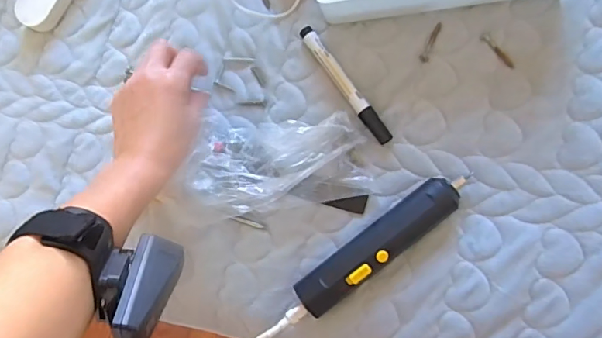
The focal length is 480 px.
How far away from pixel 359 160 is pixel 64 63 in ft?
1.08

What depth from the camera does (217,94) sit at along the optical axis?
488 mm

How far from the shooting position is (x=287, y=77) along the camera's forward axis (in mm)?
476

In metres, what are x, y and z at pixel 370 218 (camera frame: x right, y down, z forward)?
(0.063, 0.045, 0.445)

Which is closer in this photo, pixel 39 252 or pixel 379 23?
pixel 39 252

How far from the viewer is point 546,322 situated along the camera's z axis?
1.376 feet

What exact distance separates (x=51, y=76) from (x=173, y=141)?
21.5 centimetres

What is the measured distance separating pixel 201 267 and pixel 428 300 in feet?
0.69

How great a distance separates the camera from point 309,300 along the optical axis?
42.0cm

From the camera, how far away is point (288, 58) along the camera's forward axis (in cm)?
47.6

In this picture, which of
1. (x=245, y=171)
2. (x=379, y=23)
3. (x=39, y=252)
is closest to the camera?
(x=39, y=252)

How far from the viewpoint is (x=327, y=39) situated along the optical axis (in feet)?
1.54

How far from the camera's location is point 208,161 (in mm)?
424

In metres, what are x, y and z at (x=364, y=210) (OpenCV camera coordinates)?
(0.058, 0.038, 0.449)

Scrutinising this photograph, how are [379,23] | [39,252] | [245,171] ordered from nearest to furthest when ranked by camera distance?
[39,252] → [245,171] → [379,23]

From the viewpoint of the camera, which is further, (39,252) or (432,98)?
(432,98)

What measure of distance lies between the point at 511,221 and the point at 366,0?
0.761ft

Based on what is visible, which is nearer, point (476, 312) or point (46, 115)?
point (476, 312)

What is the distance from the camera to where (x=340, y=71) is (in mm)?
460

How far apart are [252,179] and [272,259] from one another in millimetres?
88

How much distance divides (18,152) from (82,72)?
0.11 meters

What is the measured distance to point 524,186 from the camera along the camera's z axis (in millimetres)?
436

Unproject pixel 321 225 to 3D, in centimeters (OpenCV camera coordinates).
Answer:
(1.9, 5.2, 45.6)
